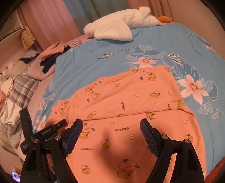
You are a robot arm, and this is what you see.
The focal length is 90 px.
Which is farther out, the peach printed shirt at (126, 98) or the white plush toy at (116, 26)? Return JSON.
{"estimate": "white plush toy"}
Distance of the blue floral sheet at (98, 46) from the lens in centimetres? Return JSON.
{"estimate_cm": 49.0}
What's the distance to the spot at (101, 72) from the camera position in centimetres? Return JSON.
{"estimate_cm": 35.1}
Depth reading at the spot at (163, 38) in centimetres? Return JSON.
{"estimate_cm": 34.0}
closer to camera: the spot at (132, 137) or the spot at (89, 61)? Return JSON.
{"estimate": "spot at (132, 137)"}
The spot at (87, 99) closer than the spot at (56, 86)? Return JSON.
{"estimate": true}
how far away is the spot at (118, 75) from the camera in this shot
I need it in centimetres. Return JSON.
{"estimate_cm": 29.9}
